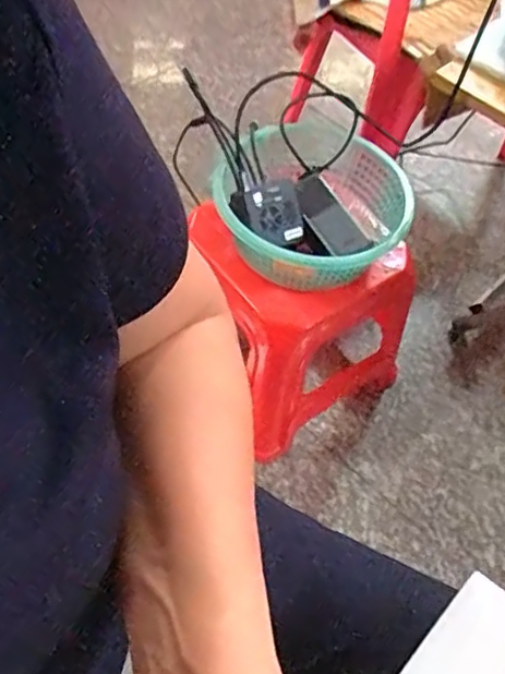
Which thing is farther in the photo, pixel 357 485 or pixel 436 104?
pixel 436 104

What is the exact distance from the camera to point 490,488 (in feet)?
3.33

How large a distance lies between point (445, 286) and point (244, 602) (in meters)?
1.07

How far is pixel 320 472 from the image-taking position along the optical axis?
98.8 centimetres

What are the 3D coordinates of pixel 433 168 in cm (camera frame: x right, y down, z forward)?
(41.4, -38.4, 150.6)

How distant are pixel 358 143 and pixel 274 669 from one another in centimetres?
79.9

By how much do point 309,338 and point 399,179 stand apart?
0.25 metres

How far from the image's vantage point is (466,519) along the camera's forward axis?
0.97 meters

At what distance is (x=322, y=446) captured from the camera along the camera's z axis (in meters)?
1.02

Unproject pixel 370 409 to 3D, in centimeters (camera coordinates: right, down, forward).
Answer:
(19.3, 11.9, 105.7)

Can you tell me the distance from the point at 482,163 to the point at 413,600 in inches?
50.43

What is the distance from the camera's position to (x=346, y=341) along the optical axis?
1.13m

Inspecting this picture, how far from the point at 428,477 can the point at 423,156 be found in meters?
0.82

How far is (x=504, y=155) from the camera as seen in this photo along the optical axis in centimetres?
146.9

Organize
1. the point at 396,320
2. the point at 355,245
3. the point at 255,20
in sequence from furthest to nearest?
the point at 255,20 → the point at 396,320 → the point at 355,245

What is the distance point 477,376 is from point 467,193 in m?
0.56

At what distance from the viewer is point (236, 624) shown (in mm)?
234

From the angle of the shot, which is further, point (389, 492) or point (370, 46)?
point (370, 46)

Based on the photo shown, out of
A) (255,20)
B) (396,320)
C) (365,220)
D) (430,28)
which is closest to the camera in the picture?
(365,220)

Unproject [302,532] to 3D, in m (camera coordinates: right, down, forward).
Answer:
(0.040, 0.155, 0.507)

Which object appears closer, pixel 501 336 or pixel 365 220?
pixel 365 220

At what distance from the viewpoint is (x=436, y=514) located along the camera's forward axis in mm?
968

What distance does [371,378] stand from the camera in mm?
1087
